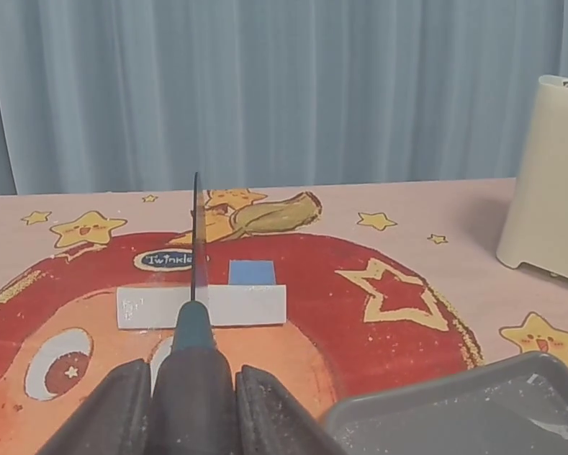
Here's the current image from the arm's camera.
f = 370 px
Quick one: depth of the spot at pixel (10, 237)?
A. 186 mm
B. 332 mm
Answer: B
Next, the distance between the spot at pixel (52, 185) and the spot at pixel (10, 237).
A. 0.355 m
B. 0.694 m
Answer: B
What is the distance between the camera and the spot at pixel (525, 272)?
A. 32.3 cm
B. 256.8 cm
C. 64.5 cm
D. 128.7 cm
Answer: A
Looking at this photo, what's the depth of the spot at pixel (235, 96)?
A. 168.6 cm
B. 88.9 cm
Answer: B
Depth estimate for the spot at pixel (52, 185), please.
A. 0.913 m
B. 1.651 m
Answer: A
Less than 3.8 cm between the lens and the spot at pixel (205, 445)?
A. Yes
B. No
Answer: B
